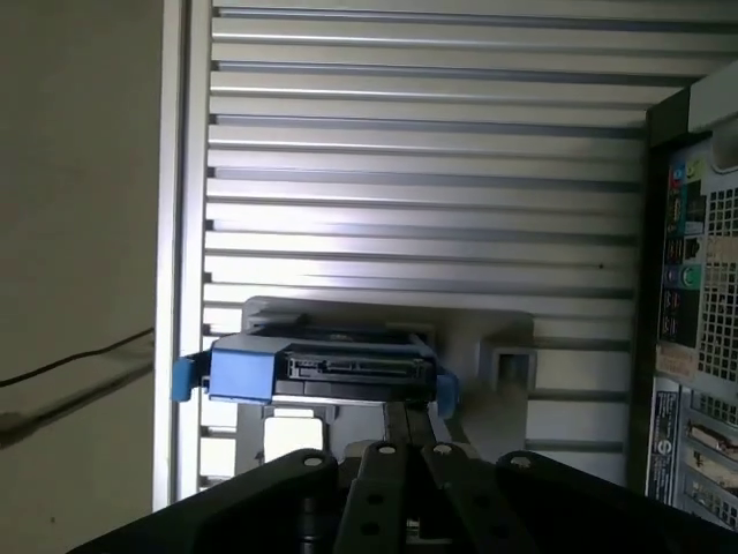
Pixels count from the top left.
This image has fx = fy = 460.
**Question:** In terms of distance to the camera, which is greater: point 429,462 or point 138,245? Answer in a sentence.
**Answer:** From the camera's viewpoint, the farther of point 429,462 and point 138,245 is point 138,245.

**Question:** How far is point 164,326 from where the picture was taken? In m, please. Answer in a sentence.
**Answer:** From the lens, point 164,326 is about 0.35 meters away.

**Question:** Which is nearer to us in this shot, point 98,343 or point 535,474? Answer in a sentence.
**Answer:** Out of point 98,343 and point 535,474, closest to the camera is point 535,474.

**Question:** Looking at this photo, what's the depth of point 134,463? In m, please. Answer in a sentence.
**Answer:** In camera coordinates, point 134,463 has a depth of 1.21 meters.

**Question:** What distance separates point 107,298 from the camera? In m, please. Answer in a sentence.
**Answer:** From where the picture was taken, point 107,298 is about 1.21 meters away.

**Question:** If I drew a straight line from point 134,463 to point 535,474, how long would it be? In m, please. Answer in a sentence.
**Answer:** The direct distance between point 134,463 and point 535,474 works out to 1.37 meters.

